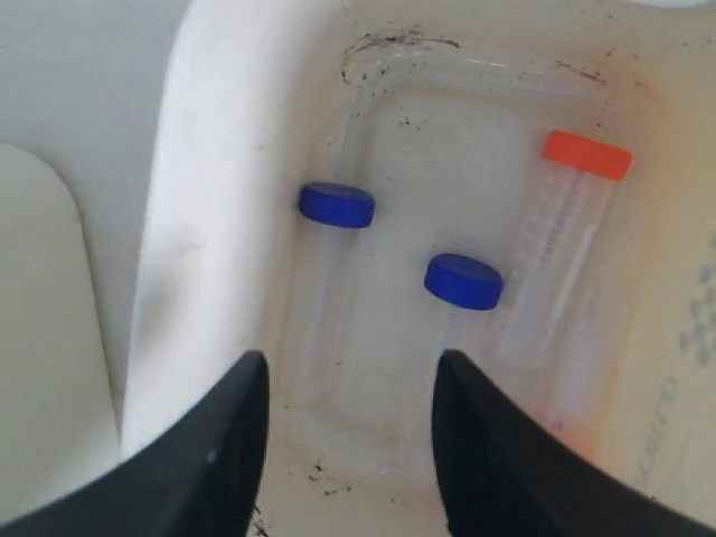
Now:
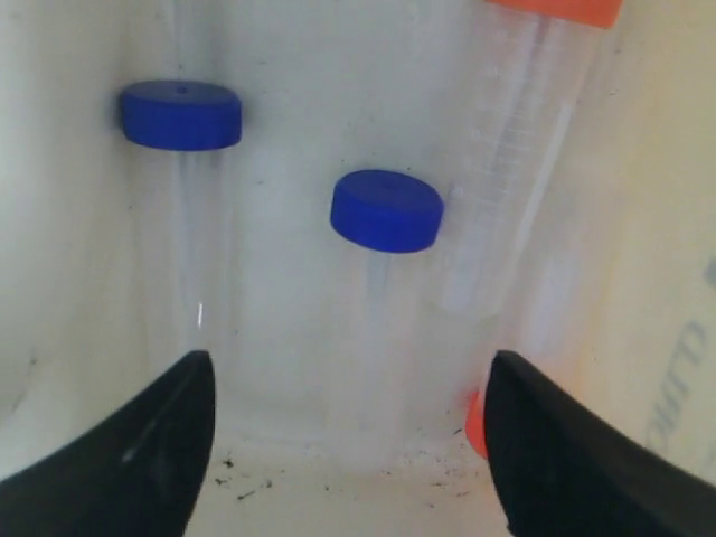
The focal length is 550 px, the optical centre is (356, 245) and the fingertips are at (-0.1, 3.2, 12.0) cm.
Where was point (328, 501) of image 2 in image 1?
[392, 511]
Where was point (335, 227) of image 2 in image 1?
[427, 287]
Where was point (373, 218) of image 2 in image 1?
[456, 281]
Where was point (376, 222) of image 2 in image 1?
[458, 283]
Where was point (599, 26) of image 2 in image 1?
[613, 178]
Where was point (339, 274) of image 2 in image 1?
[423, 324]
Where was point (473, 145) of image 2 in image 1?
[527, 244]
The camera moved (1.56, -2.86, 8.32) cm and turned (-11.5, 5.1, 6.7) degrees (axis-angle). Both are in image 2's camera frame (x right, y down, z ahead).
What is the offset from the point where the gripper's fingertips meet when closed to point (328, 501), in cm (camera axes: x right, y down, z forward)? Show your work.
Match in image 1: (392, 511)
Lens distortion: small
Corrected for the turn = (392, 511) rotated by (11.5, -5.1, -6.7) degrees = (364, 382)
Shift in y = 382 − 501 = -119 px
Pixels from centre = 382 − 245 = 137 px
Depth = (focal length × move down − pixels from centre × move ahead) ÷ shift = (550 × (-2.86) − 137 × 8.32) ÷ (-119) = (-1573 − 1139.84) ÷ (-119) = -2712.84 ÷ (-119) = 22.8 cm
Right of the camera = (x − centre x) × depth ÷ focal length = (328 − 356) × 22.8 ÷ 550 = -1.2 cm
Down from the camera = (y − centre y) × depth ÷ focal length = (501 − 245) × 22.8 ÷ 550 = 10.6 cm
Offset = (right, down, depth) − fingertips = (-1.2, 10.6, 22.8) − (-0.1, 3.2, 12.0) = (-1.1, 7.4, 10.8) cm
Would the fingertips close on that exact spot? no
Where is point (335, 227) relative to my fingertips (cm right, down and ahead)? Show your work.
Match in image 1: (427, 287)
Lens distortion: small
Corrected for the turn = (427, 287) rotated by (11.5, -5.1, -6.7) degrees = (376, 171)
Shift in y = 171 − 227 = -56 px
Pixels from centre = 171 − 245 = -74 px
Depth = (focal length × move down − pixels from centre × move ahead) ÷ shift = (550 × (-2.86) − (-74) × 8.32) ÷ (-56) = (-1573 − (-615.68)) ÷ (-56) = -957.32 ÷ (-56) = 17.1 cm
Right of the camera = (x − centre x) × depth ÷ focal length = (335 − 356) × 17.1 ÷ 550 = -0.7 cm
Down from the camera = (y − centre y) × depth ÷ focal length = (227 − 245) × 17.1 ÷ 550 = -0.6 cm
Offset = (right, down, depth) − fingertips = (-0.7, -0.6, 17.1) − (-0.1, 3.2, 12.0) = (-0.6, -3.8, 5.1) cm
Would the fingertips close on that exact spot? no
